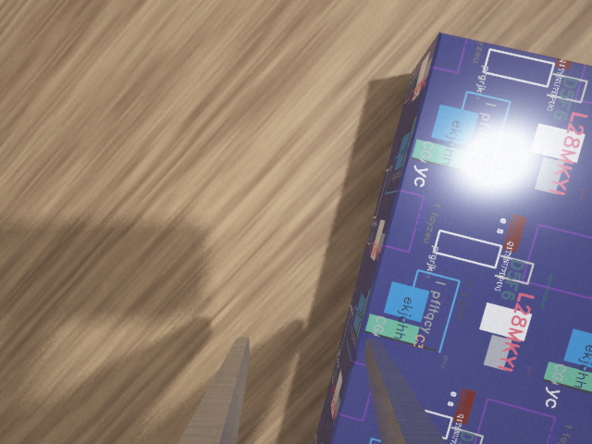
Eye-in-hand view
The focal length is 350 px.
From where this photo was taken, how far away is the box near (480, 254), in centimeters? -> 9.7 centimeters
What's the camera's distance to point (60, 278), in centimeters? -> 13.8 centimeters
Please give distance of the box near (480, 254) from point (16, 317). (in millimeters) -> 169 millimeters
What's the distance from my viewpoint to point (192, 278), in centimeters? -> 13.4 centimeters
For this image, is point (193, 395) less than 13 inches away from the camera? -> yes
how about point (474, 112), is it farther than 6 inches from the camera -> no
